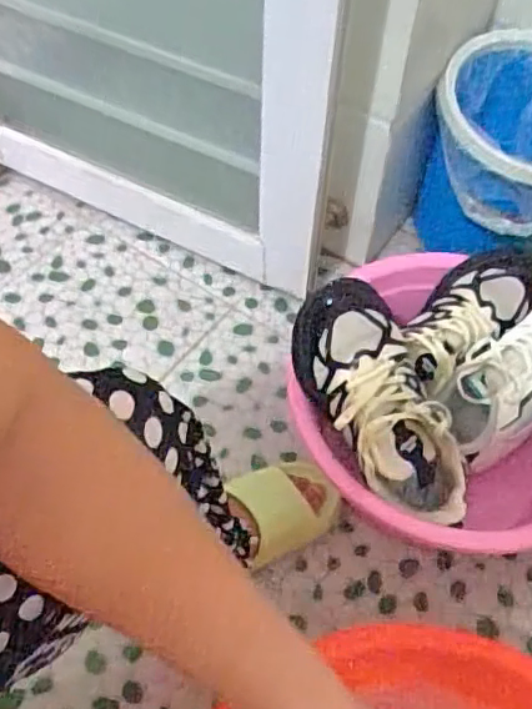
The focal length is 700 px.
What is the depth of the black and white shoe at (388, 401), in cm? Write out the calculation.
Edges: (308, 297), (462, 520)
Real size across the view ≈ 28.6 cm
Apparent size = √((462 − 308)² + (520 − 297)²) = 271 px
Depth = focal length × real size / apparent size = 700 × 28.6 / 271 = 73.9 cm
